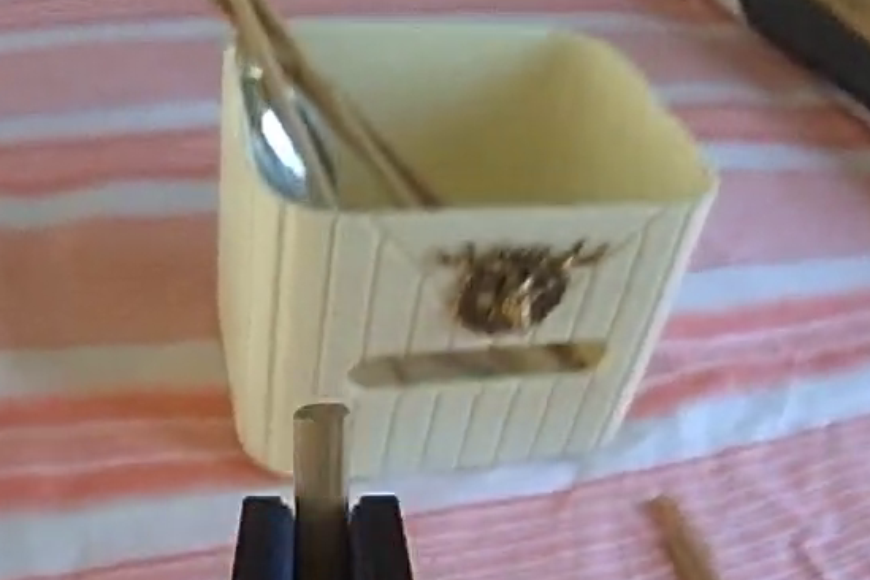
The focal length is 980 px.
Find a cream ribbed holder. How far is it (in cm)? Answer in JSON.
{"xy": [490, 325], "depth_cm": 32.0}
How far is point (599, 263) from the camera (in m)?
0.312
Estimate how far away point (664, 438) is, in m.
0.390
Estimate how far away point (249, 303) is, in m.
0.328
